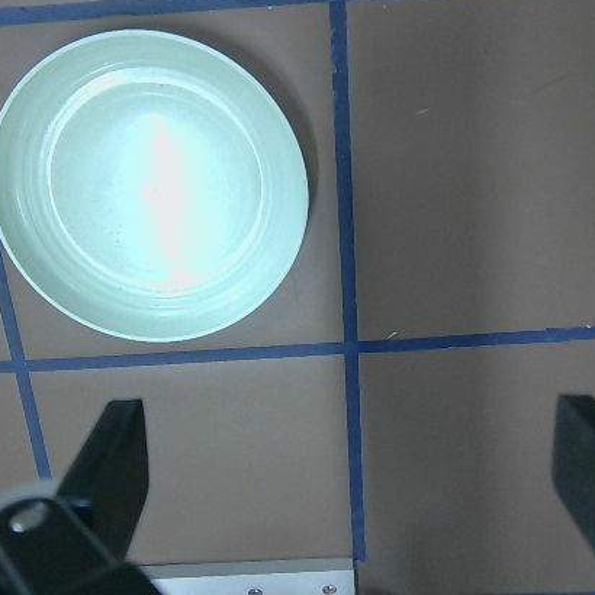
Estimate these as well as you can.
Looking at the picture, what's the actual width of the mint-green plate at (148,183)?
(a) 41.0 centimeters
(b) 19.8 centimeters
b

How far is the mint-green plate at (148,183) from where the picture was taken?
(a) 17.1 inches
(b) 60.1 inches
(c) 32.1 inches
a

